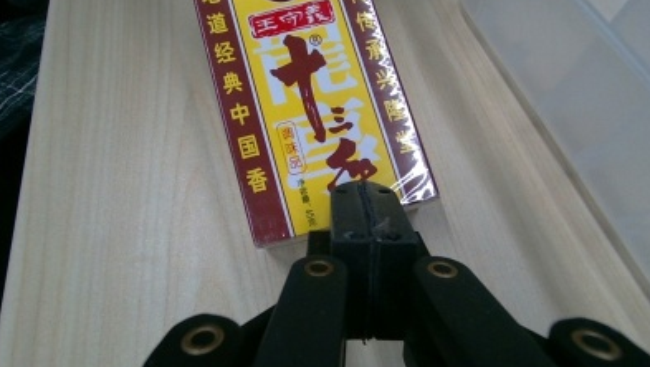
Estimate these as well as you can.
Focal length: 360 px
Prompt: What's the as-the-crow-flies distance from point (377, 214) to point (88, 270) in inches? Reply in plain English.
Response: Best guess: 4.1 inches.

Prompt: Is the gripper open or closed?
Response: It is closed.

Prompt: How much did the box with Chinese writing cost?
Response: Can't tell from the photo.

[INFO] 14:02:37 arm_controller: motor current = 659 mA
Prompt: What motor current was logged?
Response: 659 mA

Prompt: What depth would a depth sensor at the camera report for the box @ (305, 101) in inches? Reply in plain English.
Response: Somewhere near 4.3 inches.

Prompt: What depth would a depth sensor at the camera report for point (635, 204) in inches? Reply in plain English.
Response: Its depth is about 4.3 inches.

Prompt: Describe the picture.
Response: A black gripper is in front of a yellow and dark red box with Chinese writing on a light wooden surface, with a translucent plastic container at the right.

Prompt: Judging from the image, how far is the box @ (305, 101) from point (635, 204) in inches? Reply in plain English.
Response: It comes to 4.1 inches.

